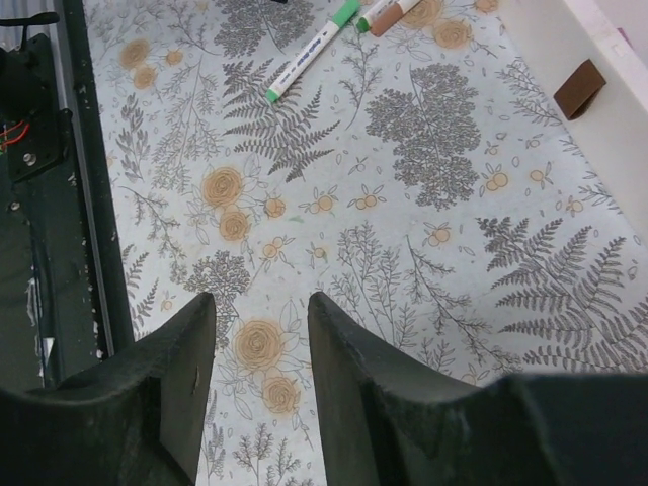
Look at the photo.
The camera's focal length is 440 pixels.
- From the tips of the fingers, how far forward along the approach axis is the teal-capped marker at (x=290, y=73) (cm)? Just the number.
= 31.0
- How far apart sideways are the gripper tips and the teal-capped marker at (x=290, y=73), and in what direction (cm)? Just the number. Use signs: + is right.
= 2.6
